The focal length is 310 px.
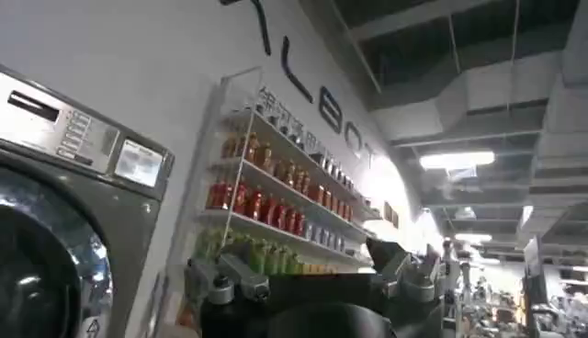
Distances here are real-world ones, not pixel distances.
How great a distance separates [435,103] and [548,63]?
152.0 centimetres

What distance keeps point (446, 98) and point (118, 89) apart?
15.180 ft

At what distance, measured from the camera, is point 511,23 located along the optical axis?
4196 mm

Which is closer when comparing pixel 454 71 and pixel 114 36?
pixel 114 36

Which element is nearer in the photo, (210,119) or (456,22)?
(210,119)

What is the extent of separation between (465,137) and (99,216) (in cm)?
625.1

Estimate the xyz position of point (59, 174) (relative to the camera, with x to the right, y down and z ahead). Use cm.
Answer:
(-42.3, 0.0, 53.4)

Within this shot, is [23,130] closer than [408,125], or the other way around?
[23,130]

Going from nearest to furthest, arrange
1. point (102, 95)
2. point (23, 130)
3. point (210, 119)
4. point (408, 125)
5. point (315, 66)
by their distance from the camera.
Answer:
1. point (23, 130)
2. point (102, 95)
3. point (210, 119)
4. point (315, 66)
5. point (408, 125)

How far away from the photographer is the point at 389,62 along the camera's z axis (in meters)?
5.273

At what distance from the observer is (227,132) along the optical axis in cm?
197.2

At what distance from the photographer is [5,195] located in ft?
1.543

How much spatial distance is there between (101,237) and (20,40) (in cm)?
115.4

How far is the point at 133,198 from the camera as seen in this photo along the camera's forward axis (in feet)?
2.181

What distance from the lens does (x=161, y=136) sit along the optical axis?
169.2cm

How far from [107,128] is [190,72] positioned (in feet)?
4.679

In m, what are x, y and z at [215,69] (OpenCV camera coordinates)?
(-0.569, -0.732, 2.103)

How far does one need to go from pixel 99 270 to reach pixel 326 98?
3373mm

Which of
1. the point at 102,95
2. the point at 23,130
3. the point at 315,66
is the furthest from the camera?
the point at 315,66

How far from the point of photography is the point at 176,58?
1828 millimetres

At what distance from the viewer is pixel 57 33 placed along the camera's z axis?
130.8 cm

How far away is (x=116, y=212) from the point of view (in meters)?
0.625

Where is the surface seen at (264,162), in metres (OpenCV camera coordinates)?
(-0.218, -0.085, 1.993)
